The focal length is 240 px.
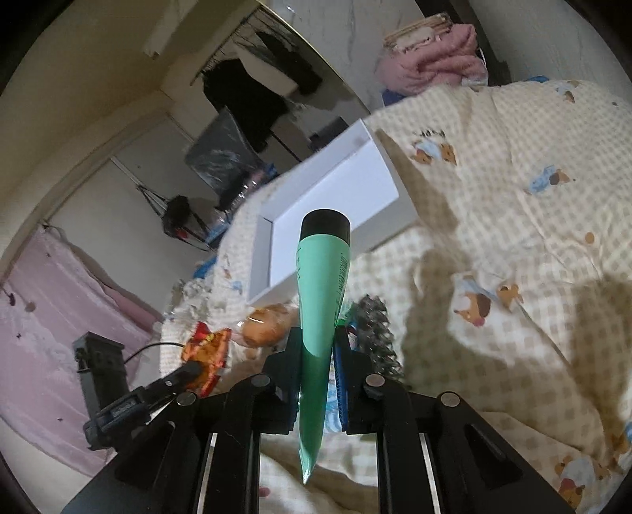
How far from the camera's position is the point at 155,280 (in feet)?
4.580

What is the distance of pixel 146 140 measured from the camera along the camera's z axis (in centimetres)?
134.8

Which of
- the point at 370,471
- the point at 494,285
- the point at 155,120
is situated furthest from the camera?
the point at 155,120

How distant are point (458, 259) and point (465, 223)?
0.163 feet

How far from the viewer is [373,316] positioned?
20.4 centimetres

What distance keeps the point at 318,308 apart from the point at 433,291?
0.367 feet

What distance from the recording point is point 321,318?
108 mm

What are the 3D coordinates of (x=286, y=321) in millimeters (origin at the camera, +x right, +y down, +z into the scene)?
(-38, 58, 286)

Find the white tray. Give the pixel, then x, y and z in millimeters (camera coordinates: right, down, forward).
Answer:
(344, 190), at (35, -110, 316)

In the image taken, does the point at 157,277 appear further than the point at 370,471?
Yes

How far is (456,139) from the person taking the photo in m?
0.249

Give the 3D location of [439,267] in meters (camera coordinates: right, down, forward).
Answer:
(0.106, -0.004, 0.198)

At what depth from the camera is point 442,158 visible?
10.05 inches

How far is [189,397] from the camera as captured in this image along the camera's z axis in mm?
63

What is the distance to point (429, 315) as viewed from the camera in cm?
16.3

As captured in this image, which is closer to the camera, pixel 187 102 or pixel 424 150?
pixel 424 150

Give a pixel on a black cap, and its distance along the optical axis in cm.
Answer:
(325, 225), 12.6 cm

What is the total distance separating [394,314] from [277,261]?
0.735 ft

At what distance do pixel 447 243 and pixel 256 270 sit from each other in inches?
10.04

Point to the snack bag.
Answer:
[207,351]
